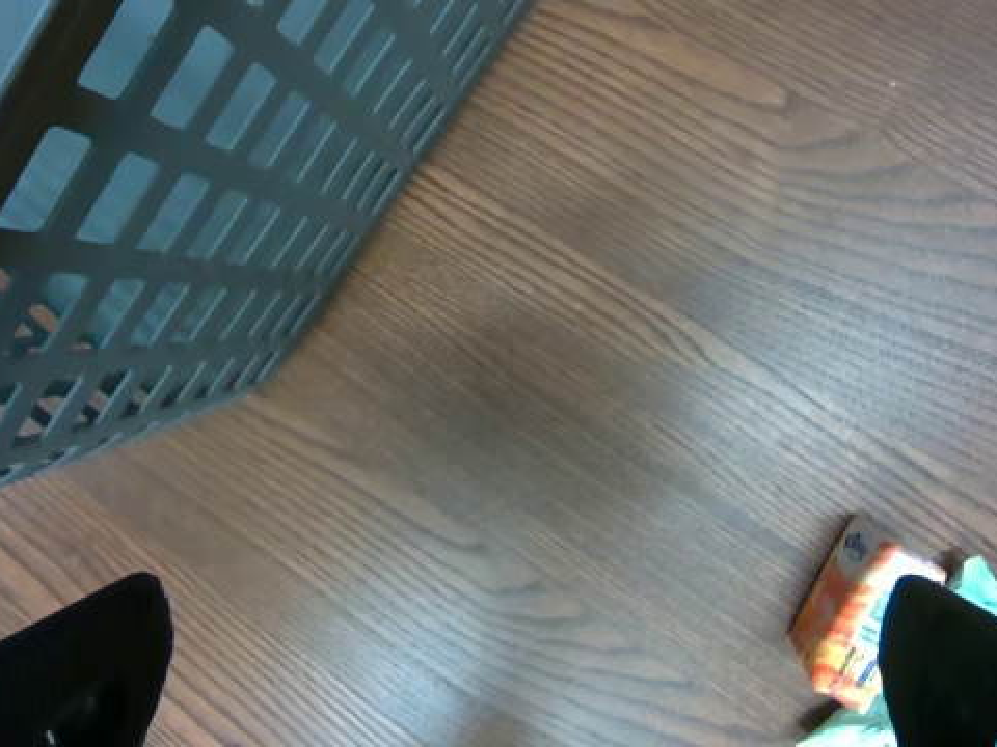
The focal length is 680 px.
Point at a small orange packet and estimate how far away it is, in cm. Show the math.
Location: (838, 623)
Endpoints: (818, 689), (898, 546)
Size in the image = sqrt((898 - 818)^2 + (689 - 546)^2) = 164 px
Real size: about 7.3 cm
Depth = focal length * real size / size in the image = 680 * 7.3 / 164 = 30.3 cm
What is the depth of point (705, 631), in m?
0.356
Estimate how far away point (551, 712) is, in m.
0.372
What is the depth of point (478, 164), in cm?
36.7
